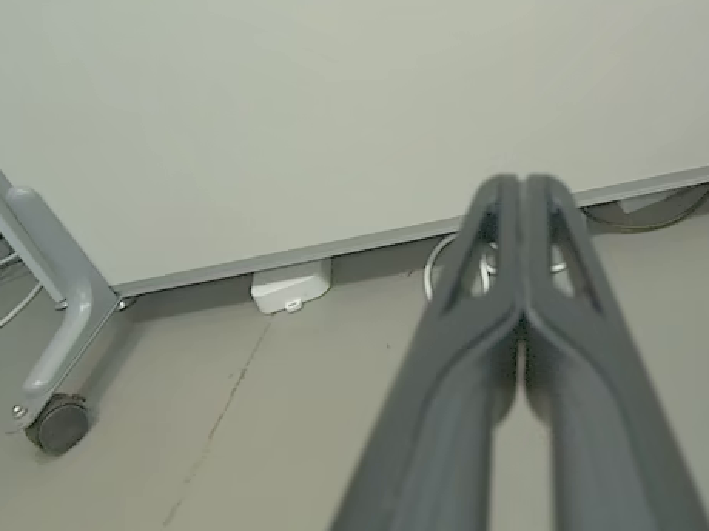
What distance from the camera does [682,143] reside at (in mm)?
717

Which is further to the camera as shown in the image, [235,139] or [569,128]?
[235,139]

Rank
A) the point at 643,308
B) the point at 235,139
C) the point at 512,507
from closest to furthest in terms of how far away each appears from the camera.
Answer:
the point at 512,507 < the point at 643,308 < the point at 235,139

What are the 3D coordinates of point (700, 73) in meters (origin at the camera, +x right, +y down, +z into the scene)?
(0.327, -0.182, 0.661)

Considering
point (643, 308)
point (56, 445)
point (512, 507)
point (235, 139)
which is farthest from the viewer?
point (56, 445)

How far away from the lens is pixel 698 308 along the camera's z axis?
2.302 ft

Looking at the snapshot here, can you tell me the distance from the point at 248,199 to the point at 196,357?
0.218 meters

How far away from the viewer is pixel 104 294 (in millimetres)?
1043

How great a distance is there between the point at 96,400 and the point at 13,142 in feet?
1.051

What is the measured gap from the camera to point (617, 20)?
64.8cm

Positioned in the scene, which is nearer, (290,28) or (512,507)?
(512,507)

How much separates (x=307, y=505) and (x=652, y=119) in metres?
0.493

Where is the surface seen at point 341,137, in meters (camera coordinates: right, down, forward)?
(-0.014, -0.135, 0.811)

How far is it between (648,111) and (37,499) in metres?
0.761

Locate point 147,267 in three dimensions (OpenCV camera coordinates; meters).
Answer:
(-0.248, -0.002, 1.012)

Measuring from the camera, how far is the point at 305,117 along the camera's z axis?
2.640ft

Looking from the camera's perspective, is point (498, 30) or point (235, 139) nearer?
point (498, 30)

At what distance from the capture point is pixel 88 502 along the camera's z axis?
883 mm

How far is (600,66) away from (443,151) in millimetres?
193

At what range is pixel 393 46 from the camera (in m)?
0.724

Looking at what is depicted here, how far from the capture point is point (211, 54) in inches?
30.69

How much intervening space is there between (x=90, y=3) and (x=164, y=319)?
0.451 metres

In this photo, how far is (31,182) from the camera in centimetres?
95.6
